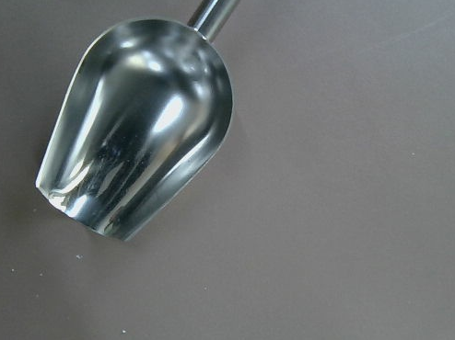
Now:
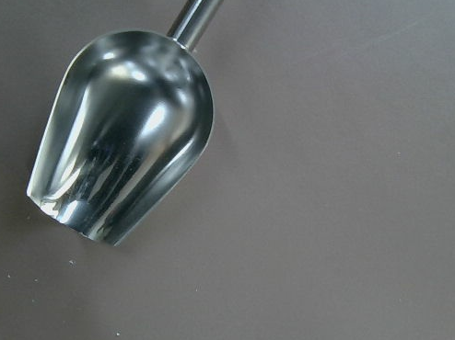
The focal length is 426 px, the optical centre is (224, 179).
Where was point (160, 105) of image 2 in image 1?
[176, 97]
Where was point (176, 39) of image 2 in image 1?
[197, 29]
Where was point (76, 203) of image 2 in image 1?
[86, 197]
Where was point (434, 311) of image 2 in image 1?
[442, 315]
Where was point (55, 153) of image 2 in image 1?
[66, 144]
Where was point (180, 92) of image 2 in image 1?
[196, 85]
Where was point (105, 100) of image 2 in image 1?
[120, 91]
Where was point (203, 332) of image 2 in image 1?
[210, 331]
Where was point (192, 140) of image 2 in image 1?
[209, 133]
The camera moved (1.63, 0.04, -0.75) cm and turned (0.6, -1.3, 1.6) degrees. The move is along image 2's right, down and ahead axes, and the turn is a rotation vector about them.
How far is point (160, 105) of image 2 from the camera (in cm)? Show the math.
Match in image 1: (176, 97)
Lens distortion: small
With the camera's turn undone = (176, 97) rotated by (-0.6, 1.3, -1.6) degrees = (184, 103)
Parallax in x = 184 - 160 = 24 px
Pixels from centre = 184 - 224 = -40 px
Depth = (focal length * move right - pixels from centre * move ahead) / parallax = (426 * 1.63 - (-40) * (-0.75)) / 24 = (694.38 - 30) / 24 = 664.38 / 24 = 27.7 cm
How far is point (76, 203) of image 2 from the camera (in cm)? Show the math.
Match in image 1: (86, 197)
Lens distortion: small
With the camera's turn undone = (86, 197) rotated by (-0.6, 1.3, -1.6) degrees = (97, 205)
Parallax in x = 97 - 76 = 21 px
Pixels from centre = 97 - 224 = -127 px
Depth = (focal length * move right - pixels from centre * move ahead) / parallax = (426 * 1.63 - (-127) * (-0.75)) / 21 = (694.38 - 95.25) / 21 = 599.13 / 21 = 28.5 cm
